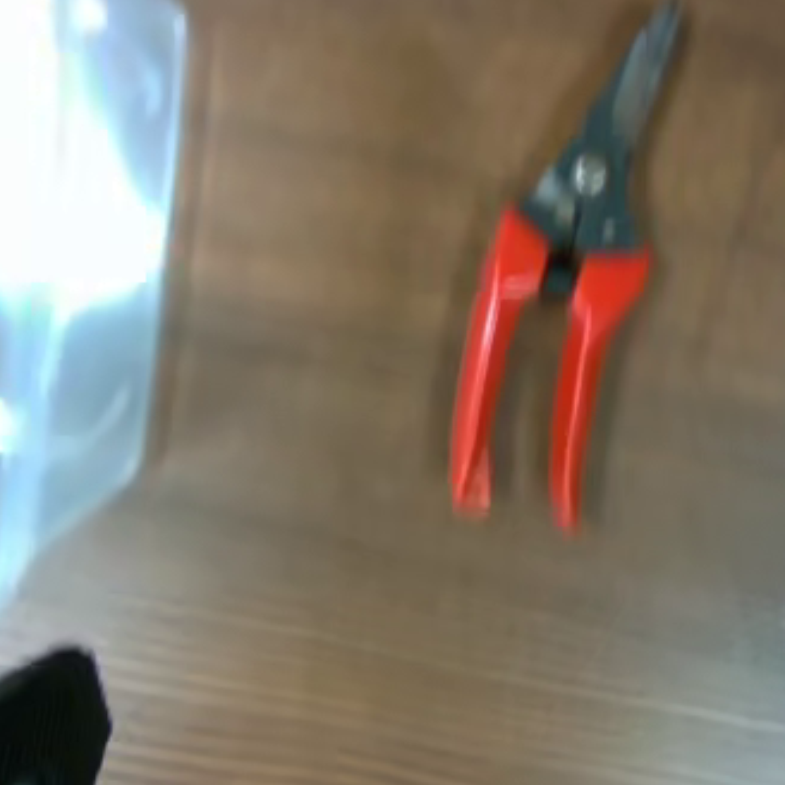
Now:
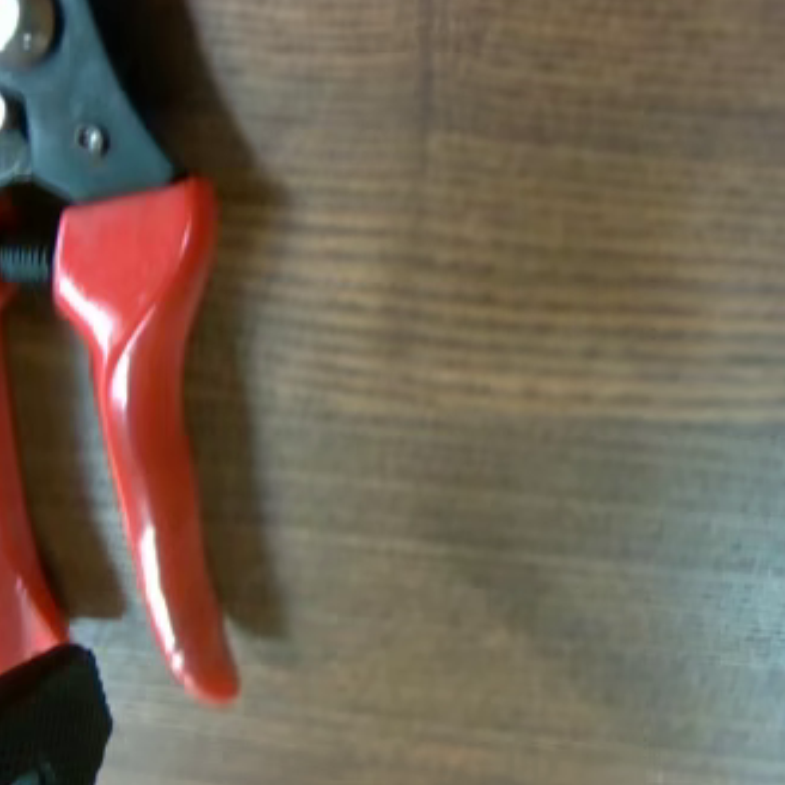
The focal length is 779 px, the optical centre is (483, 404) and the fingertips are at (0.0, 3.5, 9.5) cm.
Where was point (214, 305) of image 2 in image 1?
[628, 322]
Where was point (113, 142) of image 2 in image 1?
[618, 233]
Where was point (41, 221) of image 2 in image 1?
[571, 265]
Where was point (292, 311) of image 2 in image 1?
[655, 330]
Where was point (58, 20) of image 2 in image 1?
[610, 178]
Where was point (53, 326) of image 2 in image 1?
[557, 319]
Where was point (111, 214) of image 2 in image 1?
[608, 267]
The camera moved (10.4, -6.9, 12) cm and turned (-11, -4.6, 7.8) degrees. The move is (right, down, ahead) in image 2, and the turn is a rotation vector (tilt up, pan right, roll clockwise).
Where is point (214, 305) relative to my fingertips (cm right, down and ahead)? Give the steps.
In image 1: (628, 322)
Lens distortion: small
With the camera's turn undone = (628, 322) rotated by (11, 4.6, -7.8) degrees = (678, 138)
Parallax in x = 678 - 214 = 464 px
Pixels from centre = 678 - 483 = 195 px
Depth = (focal length * move right - pixels from centre * move ahead) / parallax = (779 * 10.4 - 195 * 12) / 464 = (8101.6 - 2340) / 464 = 5761.6 / 464 = 12.4 cm
Right of the camera = (x - centre x) * depth / focal length = (214 - 483) * 12.4 / 779 = -4.3 cm
Down from the camera = (y - centre y) * depth / focal length = (305 - 404) * 12.4 / 779 = -1.6 cm
Offset = (right, down, depth) - fingertips = (-4.3, -1.6, 12.4) - (0.0, 3.5, 9.5) = (-4.3, -5.1, 2.9) cm
Is that point where the fingertips would close? no
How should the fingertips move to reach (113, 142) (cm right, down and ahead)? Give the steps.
In image 1: (618, 233)
Lens distortion: small
With the camera's turn undone = (618, 233) rotated by (11, 4.6, -7.8) degrees = (657, 40)
Parallax in x = 657 - 113 = 544 px
Pixels from centre = 657 - 483 = 174 px
Depth = (focal length * move right - pixels from centre * move ahead) / parallax = (779 * 10.4 - 174 * 12) / 544 = (8101.6 - 2088) / 544 = 6013.6 / 544 = 11.1 cm
Right of the camera = (x - centre x) * depth / focal length = (113 - 483) * 11.1 / 779 = -5.3 cm
Down from the camera = (y - centre y) * depth / focal length = (142 - 404) * 11.1 / 779 = -3.7 cm
Offset = (right, down, depth) - fingertips = (-5.3, -3.7, 11.1) - (0.0, 3.5, 9.5) = (-5.3, -7.2, 1.6) cm
Is that point where the fingertips would close? no
